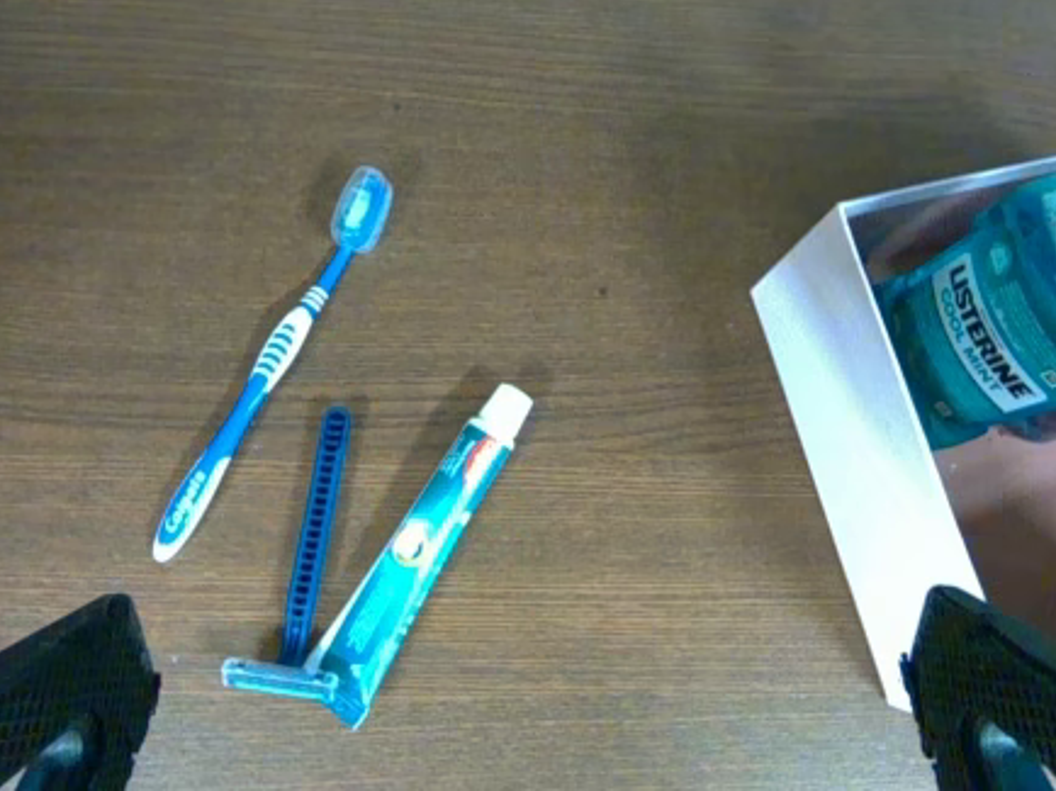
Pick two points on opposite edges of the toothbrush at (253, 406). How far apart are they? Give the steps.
Physical size ≈ 18.3 cm
Edges: (169, 558), (382, 175)
Size in pixels = √((382 - 169)² + (558 - 175)²) = 438 px
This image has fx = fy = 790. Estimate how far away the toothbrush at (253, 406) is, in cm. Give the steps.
Distance from the camera = focal length × physical size / size in pixels = 790 × 18.3 / 438 = 33.0 cm
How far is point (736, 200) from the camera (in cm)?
38.7
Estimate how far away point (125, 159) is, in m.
0.368
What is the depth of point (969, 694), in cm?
8.3
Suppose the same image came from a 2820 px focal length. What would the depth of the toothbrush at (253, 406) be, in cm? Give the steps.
Distance from the camera = focal length × physical size / size in pixels = 2820 × 18.3 / 438 = 117.8 cm
